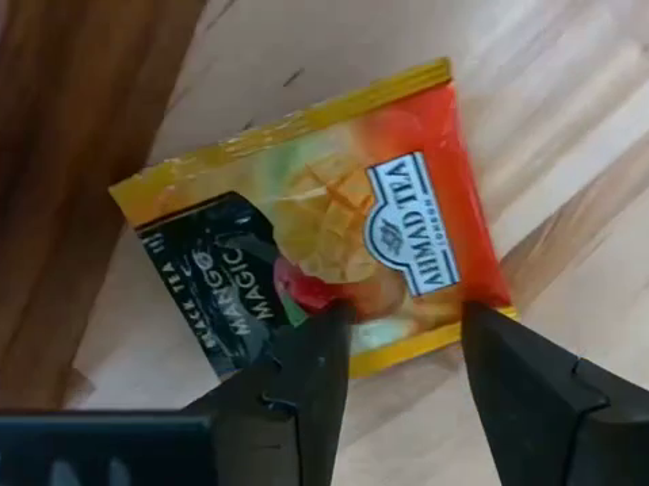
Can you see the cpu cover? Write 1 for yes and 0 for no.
0
Find the orange-and-yellow tea sachet. Give the pixel, then the depth in millimeters. (Use missing if it's out of view.)
(329, 232), 92mm
